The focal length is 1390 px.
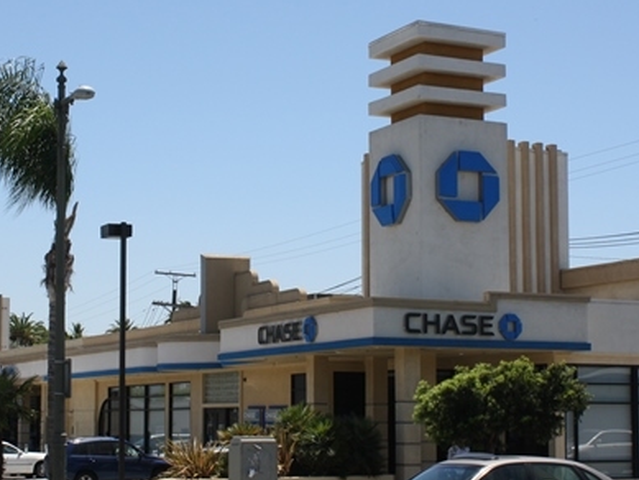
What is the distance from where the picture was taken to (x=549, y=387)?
28.1 meters

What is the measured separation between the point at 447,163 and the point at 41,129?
9.31 m

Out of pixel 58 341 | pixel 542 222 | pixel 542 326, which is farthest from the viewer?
pixel 542 222

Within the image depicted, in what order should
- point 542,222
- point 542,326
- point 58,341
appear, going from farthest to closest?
point 542,222 > point 542,326 > point 58,341

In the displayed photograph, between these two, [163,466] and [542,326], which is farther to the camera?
[163,466]

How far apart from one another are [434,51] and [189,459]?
11.2 m

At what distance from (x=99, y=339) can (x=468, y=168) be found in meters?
20.2

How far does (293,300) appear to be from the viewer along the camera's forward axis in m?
36.8

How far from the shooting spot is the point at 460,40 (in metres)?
32.7

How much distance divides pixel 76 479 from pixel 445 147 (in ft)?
46.5

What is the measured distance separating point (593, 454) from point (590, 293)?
4923 mm

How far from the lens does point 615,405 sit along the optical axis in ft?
109

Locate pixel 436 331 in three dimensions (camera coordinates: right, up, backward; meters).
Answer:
(2.48, -1.94, -29.72)

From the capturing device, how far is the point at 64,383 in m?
24.3

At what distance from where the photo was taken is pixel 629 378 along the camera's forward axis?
33.4 m

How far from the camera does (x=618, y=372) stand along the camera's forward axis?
1310 inches

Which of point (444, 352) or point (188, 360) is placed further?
point (188, 360)

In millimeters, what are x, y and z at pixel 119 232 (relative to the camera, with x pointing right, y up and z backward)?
(-4673, 174, -32209)

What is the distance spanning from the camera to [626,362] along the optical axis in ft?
109

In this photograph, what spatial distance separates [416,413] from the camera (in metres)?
28.4

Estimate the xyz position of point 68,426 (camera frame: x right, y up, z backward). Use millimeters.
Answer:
(-9456, -7020, -51733)

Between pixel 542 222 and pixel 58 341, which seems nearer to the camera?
pixel 58 341

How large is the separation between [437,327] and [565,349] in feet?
11.4
